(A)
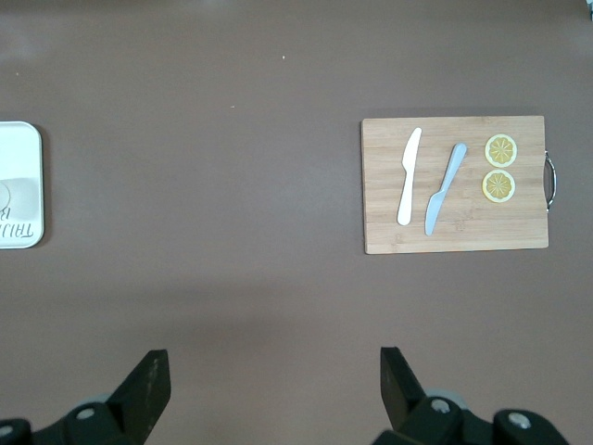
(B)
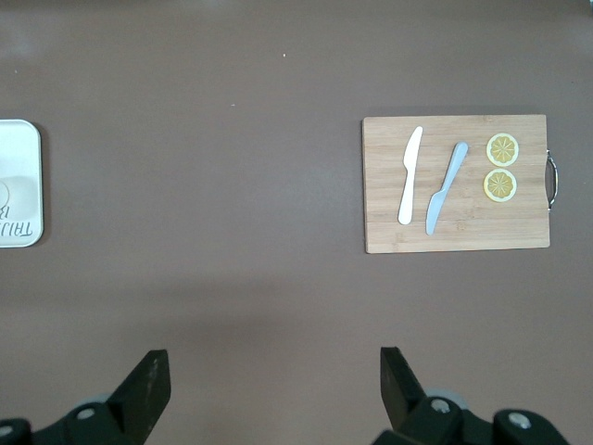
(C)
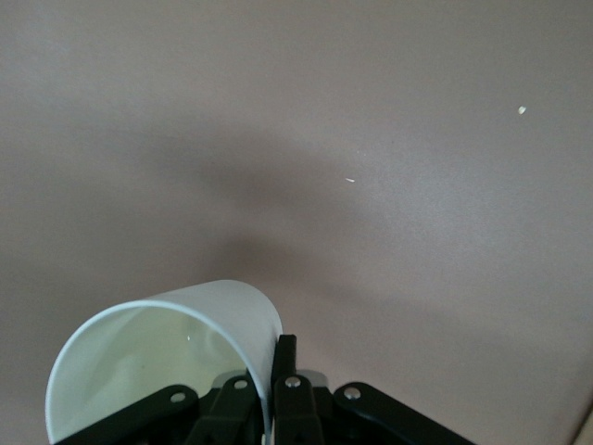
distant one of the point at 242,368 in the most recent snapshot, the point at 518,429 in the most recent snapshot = point at 518,429 in the most recent snapshot
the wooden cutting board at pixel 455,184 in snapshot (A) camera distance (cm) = 63.2
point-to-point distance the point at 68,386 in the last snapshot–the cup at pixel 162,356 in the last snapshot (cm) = 5.6
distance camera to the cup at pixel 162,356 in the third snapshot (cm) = 17.8
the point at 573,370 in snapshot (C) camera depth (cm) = 26.3
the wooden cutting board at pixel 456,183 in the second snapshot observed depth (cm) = 62.9
